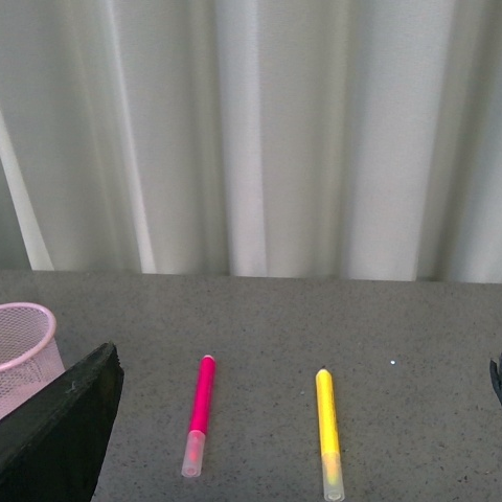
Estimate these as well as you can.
What move in the gripper's own frame would carry the fingertips to the yellow marker near 333,478?
A. 4.8 cm to the right, 26.6 cm up, 16.1 cm forward B. 4.8 cm to the right, 26.6 cm down, 16.1 cm forward C. 4.8 cm to the left, 26.6 cm down, 16.1 cm forward D. 4.8 cm to the left, 26.6 cm up, 16.1 cm forward
Answer:
B
Is the pink pen near 190,470 less than 20 cm away from the gripper tips or not?
A. No B. Yes
Answer:
A
